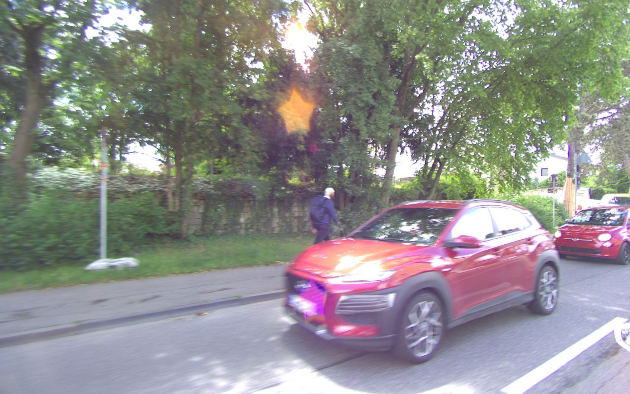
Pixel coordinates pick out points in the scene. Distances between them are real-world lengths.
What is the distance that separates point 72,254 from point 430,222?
708 centimetres

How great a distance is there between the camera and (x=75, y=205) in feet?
22.9

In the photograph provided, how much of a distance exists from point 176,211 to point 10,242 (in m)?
3.74

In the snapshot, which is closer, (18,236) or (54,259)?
(18,236)

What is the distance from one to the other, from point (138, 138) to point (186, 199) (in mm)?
2058

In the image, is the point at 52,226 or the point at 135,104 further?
the point at 135,104

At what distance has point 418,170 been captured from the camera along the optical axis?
1639cm

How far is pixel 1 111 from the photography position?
417 inches

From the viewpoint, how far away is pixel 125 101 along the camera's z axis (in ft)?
21.5

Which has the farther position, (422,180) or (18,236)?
(422,180)

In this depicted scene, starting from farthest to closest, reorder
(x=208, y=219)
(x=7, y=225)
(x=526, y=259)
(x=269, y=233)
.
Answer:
(x=269, y=233) > (x=208, y=219) > (x=7, y=225) > (x=526, y=259)

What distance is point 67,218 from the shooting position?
6.73 m

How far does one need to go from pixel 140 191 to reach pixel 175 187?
903 millimetres

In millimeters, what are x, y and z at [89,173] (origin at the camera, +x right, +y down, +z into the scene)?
(-6423, -696, 9110)

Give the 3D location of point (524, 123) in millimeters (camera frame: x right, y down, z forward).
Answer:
(9357, -3281, 14587)

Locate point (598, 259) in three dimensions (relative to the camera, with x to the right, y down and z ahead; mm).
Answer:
(7457, 1526, 8589)

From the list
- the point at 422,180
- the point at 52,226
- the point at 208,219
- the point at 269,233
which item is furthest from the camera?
the point at 422,180

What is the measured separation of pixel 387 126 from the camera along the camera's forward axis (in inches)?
460

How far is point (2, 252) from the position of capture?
5787 mm

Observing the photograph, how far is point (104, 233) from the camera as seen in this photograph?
713 cm

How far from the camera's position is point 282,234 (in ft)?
36.9

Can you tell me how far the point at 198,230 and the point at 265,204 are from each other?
8.67ft

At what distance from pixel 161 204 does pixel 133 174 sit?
1878 mm
